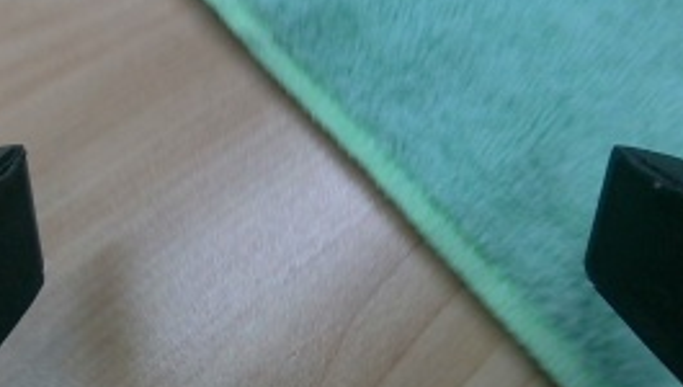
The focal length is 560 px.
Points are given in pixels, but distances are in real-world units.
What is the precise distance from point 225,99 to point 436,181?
49 millimetres

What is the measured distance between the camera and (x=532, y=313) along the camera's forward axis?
0.359 ft

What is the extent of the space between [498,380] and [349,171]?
0.158ft

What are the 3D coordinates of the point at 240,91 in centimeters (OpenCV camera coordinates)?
(-2.3, -2.3, 12.3)

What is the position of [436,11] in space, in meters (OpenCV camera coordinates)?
(0.020, -0.039, 0.122)

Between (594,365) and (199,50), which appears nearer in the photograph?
(594,365)

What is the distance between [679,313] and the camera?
0.078 m

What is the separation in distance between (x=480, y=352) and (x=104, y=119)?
0.090 meters

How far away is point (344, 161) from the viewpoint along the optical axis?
0.390 feet

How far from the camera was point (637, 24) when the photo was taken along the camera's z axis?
125 millimetres

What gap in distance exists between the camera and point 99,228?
109mm

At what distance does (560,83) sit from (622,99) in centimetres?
1.2

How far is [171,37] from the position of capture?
12.7 cm

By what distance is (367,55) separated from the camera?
117 mm

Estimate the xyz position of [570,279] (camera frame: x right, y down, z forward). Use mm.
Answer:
(42, 16, 108)

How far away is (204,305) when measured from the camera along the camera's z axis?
106 mm

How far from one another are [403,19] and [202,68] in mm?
46

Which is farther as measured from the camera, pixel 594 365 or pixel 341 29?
pixel 341 29

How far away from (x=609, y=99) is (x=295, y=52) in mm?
65

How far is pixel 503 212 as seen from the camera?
11.6 centimetres

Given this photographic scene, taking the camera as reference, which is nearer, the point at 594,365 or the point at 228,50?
the point at 594,365
